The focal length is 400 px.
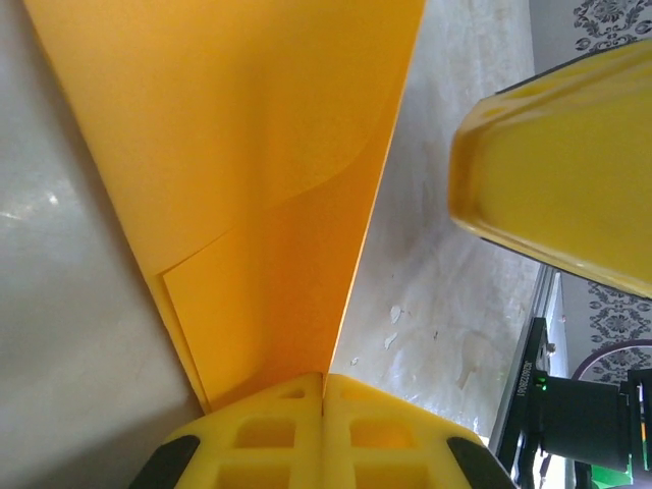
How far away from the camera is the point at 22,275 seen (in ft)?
0.185

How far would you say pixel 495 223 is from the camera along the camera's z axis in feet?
0.209

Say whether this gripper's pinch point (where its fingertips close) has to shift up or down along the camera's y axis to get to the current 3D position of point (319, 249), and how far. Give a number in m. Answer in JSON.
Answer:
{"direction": "up", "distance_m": 0.034}

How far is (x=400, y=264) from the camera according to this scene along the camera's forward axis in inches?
6.10

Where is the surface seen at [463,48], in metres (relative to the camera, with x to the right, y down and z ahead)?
(0.082, -0.114, 0.228)

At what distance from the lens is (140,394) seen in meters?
0.070

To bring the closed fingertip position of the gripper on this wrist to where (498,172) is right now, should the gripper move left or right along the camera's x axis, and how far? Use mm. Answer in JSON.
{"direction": "right", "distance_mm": 27}

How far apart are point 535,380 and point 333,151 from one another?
327 millimetres

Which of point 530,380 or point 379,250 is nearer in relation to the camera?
point 379,250

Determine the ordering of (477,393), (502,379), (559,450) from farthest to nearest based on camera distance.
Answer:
(559,450), (502,379), (477,393)

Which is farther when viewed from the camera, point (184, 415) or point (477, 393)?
point (477, 393)

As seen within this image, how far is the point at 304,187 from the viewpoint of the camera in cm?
9.3

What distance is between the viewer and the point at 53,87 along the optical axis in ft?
0.197

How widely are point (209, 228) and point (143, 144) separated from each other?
0.021 metres

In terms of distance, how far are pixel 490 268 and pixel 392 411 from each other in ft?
0.717

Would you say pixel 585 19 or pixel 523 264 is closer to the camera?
pixel 523 264

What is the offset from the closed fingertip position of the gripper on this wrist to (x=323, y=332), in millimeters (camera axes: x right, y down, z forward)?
(0, -14, 1)

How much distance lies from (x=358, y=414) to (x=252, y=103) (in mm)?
68

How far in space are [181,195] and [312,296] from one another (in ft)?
0.122

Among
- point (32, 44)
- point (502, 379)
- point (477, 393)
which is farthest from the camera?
point (502, 379)

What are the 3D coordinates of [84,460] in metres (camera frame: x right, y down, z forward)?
(-0.037, 0.033, 0.062)

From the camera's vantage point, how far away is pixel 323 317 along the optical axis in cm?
9.5

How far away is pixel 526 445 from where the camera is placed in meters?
0.308

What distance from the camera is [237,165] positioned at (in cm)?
8.8

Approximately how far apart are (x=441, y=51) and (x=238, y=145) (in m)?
0.155

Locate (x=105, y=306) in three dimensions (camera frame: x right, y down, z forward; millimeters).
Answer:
(-35, 10, 65)

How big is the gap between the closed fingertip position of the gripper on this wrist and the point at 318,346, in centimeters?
1.1
